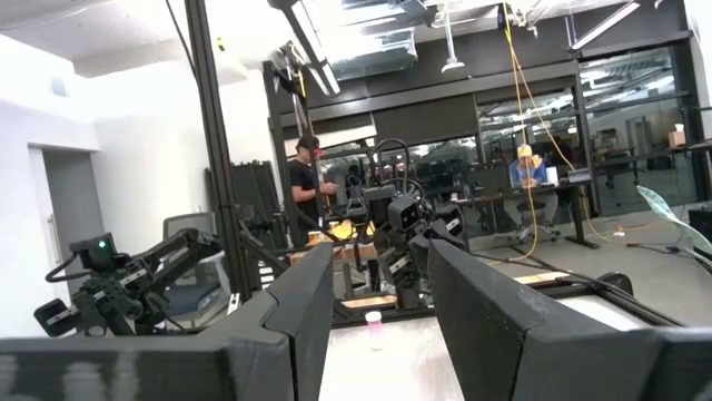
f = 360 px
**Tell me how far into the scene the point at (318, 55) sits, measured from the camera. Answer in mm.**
3217

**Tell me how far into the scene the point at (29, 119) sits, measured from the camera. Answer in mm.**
3307

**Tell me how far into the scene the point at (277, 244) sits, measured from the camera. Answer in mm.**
2113

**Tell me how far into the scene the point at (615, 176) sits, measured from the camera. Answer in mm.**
4072

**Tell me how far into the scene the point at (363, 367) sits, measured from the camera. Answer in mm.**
580

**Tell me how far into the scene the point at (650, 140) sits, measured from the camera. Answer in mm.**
4061

